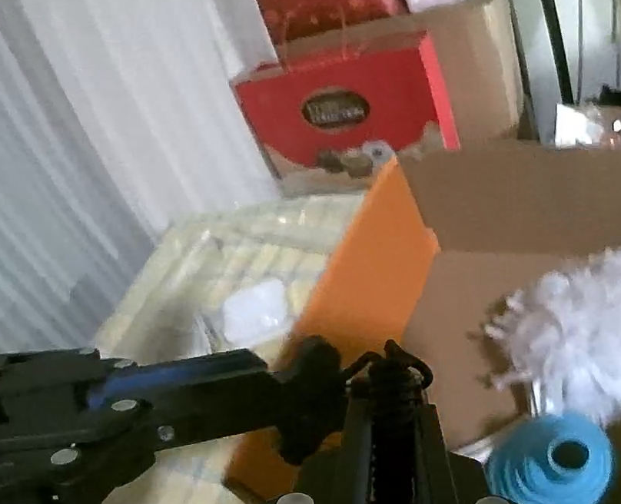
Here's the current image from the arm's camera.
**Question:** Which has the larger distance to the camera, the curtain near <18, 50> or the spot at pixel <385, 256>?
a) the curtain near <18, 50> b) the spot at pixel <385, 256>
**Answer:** a

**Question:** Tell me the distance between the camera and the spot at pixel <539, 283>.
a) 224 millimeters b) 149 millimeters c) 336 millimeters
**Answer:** a

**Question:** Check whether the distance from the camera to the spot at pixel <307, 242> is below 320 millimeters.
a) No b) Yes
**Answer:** a

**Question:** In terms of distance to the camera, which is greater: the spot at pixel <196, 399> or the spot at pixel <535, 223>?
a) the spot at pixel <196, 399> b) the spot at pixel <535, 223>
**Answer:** b

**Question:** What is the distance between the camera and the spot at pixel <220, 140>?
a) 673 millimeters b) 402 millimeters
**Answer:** a

